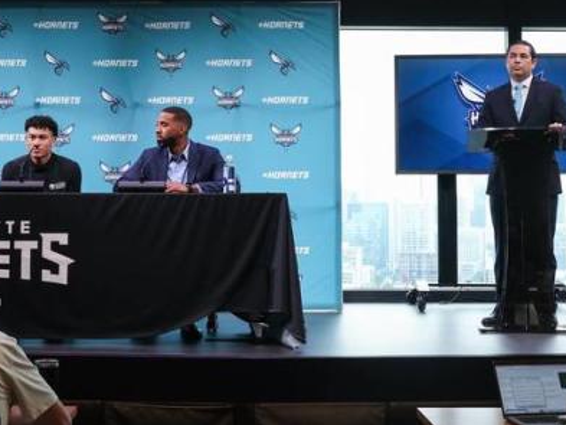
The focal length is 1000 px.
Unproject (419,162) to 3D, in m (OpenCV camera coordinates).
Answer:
(0.99, -0.37, 7.26)

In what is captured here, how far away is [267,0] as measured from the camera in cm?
727

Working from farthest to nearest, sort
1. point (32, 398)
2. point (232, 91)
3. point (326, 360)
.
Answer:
point (232, 91)
point (326, 360)
point (32, 398)

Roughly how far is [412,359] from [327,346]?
1.60 feet

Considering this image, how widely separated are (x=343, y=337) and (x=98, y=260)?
4.60 feet

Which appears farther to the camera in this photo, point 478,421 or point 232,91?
point 232,91

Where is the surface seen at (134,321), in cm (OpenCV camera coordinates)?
(-70, 52, 472)

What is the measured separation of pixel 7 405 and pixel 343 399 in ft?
6.47

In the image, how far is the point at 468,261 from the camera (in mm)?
7842

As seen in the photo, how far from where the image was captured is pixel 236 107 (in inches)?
280

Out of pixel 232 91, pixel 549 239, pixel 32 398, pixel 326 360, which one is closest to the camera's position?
pixel 32 398

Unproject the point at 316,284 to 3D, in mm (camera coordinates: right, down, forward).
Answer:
(228, 499, 7035)

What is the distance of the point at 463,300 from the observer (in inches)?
297

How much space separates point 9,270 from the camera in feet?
15.4

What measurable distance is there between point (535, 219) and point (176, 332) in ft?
6.90

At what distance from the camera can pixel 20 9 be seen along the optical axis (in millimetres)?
7118

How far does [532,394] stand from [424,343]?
6.21 ft

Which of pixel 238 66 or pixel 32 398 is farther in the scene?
pixel 238 66

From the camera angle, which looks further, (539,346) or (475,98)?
(475,98)

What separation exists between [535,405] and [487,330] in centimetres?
249

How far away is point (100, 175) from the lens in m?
7.09

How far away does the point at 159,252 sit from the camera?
4.73 meters

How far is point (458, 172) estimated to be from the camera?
723 cm
